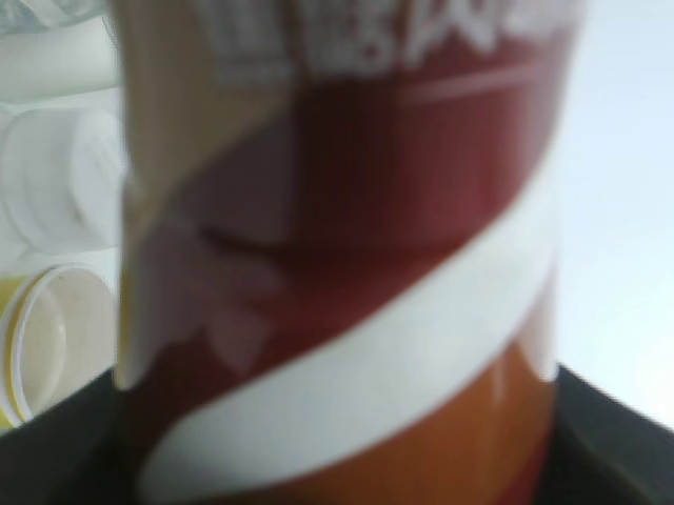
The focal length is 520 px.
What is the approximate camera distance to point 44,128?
128 mm

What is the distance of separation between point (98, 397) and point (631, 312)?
0.457 metres

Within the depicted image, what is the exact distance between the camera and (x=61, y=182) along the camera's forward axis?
4.97 inches

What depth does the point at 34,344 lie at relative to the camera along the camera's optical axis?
21.9 cm

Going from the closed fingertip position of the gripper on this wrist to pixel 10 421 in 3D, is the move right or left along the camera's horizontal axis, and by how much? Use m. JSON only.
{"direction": "left", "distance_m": 0.119}

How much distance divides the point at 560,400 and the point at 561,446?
0.042ft

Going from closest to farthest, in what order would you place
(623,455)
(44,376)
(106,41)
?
1. (623,455)
2. (44,376)
3. (106,41)

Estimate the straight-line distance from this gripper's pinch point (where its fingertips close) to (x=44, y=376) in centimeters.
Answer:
16.9

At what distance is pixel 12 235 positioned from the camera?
5.48 inches

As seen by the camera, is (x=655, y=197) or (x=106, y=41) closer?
(x=106, y=41)

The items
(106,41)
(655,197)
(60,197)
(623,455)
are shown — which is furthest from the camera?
(655,197)

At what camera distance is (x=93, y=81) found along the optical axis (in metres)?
0.304

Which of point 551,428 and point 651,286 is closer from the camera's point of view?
point 551,428

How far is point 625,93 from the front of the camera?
0.421 m

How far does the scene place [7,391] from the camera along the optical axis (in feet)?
0.610

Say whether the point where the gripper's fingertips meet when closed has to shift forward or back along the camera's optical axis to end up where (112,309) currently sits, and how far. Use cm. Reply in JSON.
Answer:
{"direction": "forward", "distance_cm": 12.3}

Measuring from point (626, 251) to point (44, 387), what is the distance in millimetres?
428

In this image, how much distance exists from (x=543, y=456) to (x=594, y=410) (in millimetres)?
13

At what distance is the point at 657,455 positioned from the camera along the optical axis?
6.4 centimetres

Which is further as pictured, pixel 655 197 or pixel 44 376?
pixel 655 197

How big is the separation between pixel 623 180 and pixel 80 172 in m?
0.427

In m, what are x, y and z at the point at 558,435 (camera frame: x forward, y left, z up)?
(0.069, -0.029, -0.027)

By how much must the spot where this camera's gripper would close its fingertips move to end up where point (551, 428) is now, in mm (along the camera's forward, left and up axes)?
(-50, -30, -1)

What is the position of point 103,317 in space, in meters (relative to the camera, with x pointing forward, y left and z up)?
(0.245, 0.111, -0.040)

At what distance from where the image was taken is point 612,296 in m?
0.441

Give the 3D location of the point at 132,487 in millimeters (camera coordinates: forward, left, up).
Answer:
(68, 27, -33)
